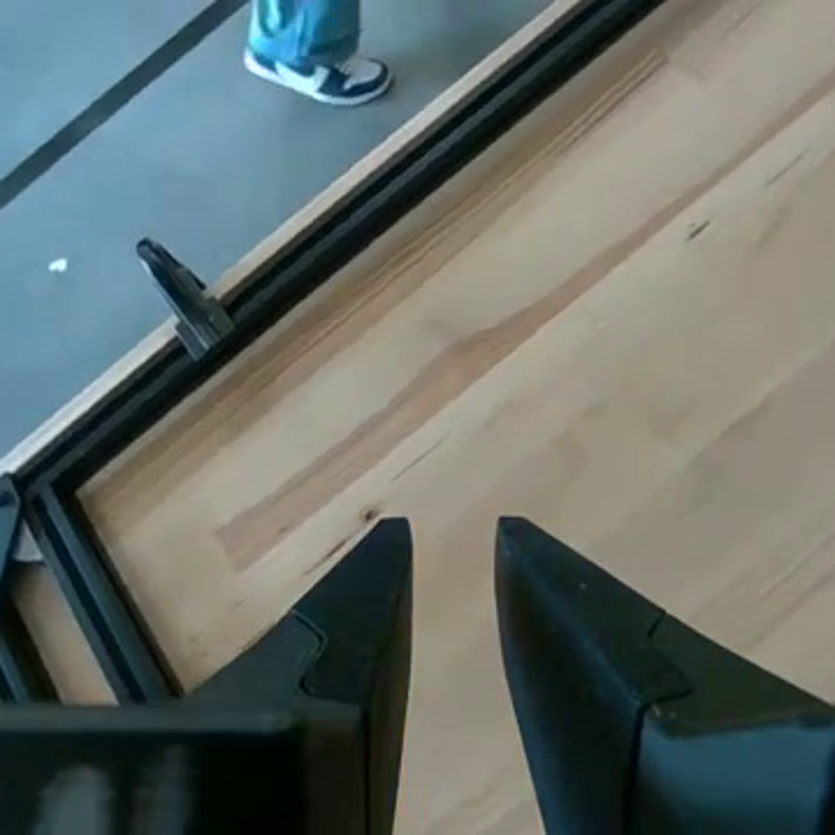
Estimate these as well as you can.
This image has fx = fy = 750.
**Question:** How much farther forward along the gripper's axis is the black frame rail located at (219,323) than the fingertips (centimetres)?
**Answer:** Around 26 cm to go.

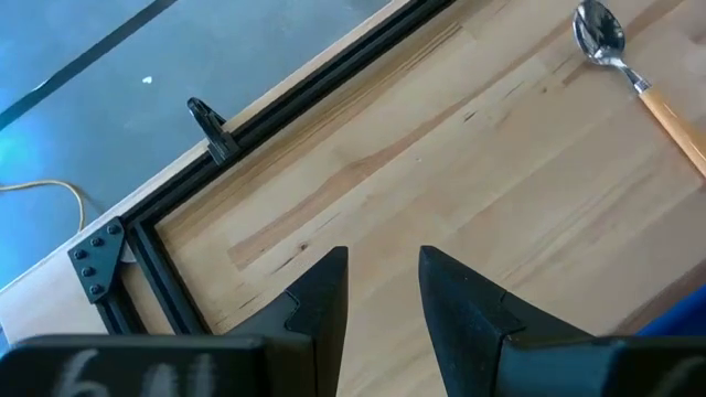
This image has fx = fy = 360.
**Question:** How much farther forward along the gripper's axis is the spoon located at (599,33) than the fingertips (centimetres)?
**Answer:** Around 27 cm to go.

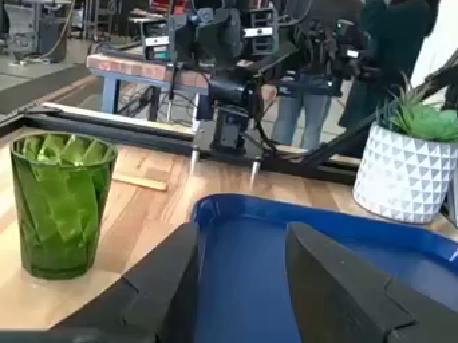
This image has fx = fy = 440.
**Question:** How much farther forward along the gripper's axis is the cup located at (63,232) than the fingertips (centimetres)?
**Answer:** Around 23 cm to go.

